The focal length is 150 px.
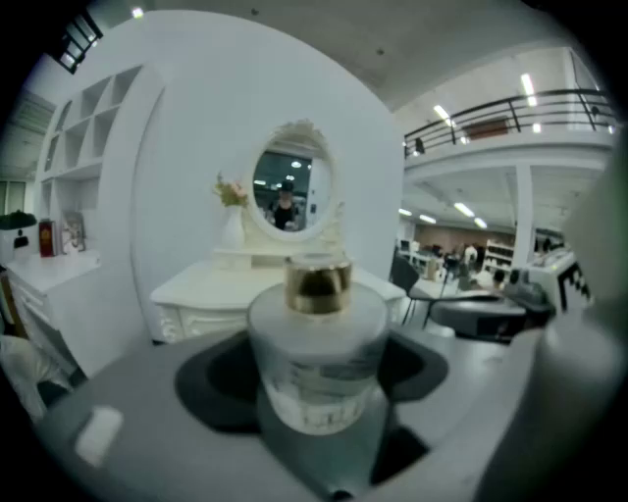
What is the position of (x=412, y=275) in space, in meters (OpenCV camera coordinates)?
(0.972, 0.241, 1.306)

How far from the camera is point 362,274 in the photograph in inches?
32.39

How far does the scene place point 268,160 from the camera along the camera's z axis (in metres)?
0.706

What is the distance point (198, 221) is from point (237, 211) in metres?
0.275

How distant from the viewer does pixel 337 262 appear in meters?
0.077

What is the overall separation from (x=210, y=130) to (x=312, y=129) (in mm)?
573

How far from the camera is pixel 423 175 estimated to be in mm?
2689

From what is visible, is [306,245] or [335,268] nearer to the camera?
[335,268]

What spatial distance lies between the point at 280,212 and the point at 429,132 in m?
4.086

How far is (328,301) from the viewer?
0.071 meters

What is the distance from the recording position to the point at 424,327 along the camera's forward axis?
1393 mm

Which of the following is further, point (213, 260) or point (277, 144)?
point (277, 144)

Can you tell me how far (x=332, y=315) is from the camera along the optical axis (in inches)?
2.89

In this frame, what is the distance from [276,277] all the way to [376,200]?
0.870 meters

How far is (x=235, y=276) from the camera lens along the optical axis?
22.11 inches

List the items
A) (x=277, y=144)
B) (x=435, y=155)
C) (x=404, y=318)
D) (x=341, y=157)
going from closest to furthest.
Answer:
1. (x=277, y=144)
2. (x=341, y=157)
3. (x=404, y=318)
4. (x=435, y=155)

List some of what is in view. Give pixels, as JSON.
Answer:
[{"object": "bottle", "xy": [317, 352]}]

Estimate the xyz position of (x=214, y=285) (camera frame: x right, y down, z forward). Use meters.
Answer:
(-0.356, 0.124, 0.460)
